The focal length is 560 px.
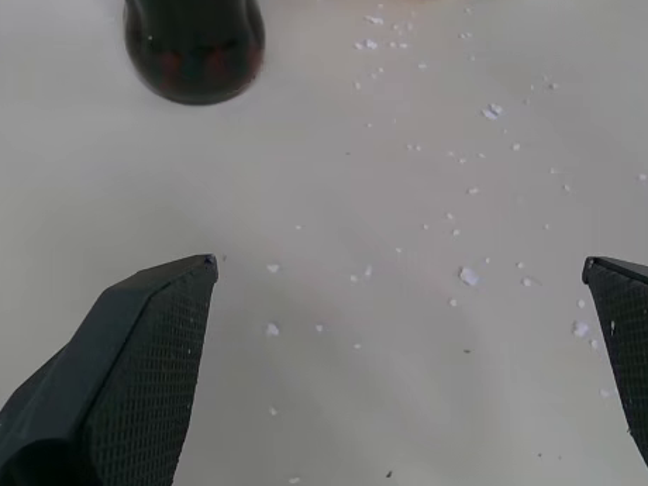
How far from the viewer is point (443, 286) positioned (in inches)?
7.57

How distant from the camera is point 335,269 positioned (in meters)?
0.193

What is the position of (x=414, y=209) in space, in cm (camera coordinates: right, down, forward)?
(3.4, -1.3, 20.9)

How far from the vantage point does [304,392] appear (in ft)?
0.554

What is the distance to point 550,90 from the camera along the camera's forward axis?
0.248 meters

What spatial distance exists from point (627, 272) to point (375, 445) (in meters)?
0.099

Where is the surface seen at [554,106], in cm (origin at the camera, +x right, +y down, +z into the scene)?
(10.3, -6.1, 24.2)

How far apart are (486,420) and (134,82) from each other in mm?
189

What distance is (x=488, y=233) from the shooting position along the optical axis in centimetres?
20.5

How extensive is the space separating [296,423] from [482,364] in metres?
0.062

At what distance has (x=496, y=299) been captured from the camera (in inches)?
7.51

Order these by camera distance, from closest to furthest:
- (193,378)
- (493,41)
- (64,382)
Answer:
(64,382) → (193,378) → (493,41)

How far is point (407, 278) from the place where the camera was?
193mm

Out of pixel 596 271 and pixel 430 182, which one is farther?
pixel 430 182

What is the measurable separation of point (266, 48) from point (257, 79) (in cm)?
2.1

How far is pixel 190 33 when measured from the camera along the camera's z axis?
0.691 feet

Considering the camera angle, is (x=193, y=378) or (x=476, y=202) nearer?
(x=193, y=378)

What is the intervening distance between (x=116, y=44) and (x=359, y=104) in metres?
0.110

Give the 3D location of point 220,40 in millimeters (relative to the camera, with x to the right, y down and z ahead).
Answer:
(-40, -79, 216)

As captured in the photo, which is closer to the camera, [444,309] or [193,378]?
[193,378]

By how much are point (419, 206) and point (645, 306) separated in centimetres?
13.1

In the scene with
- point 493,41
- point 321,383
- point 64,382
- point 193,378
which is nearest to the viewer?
point 64,382

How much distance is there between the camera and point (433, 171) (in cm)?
21.9
